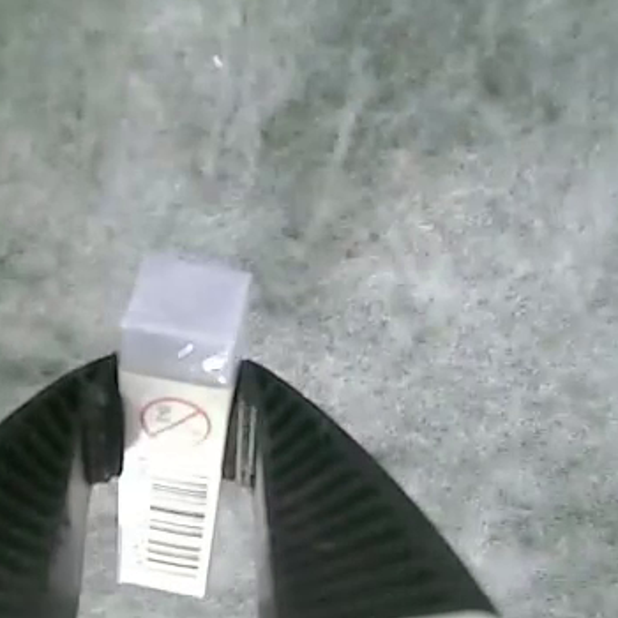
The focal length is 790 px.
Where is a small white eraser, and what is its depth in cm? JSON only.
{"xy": [180, 327], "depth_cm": 11.9}
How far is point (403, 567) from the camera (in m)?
0.09
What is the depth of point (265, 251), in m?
0.16
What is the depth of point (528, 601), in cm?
21.9
